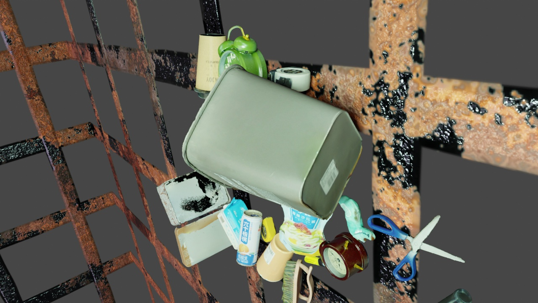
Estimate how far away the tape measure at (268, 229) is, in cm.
98.5
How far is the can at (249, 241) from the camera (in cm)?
98.4
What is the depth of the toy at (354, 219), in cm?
70.1
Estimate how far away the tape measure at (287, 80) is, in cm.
69.0
